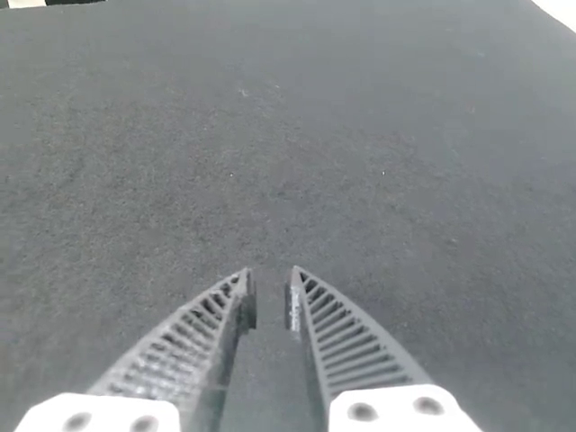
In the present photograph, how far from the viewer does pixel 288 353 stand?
184mm

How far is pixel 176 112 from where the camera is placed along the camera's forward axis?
0.879 ft

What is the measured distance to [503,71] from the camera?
31.1 centimetres

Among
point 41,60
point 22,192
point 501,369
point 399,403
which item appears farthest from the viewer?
point 41,60

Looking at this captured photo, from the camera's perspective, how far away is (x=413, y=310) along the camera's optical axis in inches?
7.76

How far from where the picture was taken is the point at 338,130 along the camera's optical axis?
26.5cm

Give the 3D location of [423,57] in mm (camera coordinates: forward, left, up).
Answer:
(315, -108, 117)

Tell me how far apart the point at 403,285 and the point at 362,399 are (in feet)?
0.45

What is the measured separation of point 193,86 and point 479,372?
23.9 centimetres

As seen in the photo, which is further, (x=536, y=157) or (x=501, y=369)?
(x=536, y=157)

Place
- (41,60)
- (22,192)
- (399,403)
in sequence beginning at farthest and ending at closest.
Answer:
(41,60) → (22,192) → (399,403)

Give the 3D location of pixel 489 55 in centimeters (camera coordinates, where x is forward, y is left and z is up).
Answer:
(32.1, -16.1, 12.0)

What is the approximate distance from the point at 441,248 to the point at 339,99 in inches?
4.91

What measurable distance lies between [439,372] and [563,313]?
2.92 inches

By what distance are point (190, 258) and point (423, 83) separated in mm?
209

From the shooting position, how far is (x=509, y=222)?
0.752ft

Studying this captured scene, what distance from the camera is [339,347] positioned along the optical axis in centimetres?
9.3

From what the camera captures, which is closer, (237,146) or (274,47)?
(237,146)

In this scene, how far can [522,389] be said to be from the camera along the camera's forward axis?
17.9 centimetres

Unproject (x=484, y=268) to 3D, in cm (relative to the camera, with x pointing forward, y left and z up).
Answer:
(21.2, -10.4, -3.1)

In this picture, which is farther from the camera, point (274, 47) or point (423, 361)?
point (274, 47)

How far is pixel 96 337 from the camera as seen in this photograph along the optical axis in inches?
7.28

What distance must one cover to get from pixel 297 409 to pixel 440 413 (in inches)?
4.31
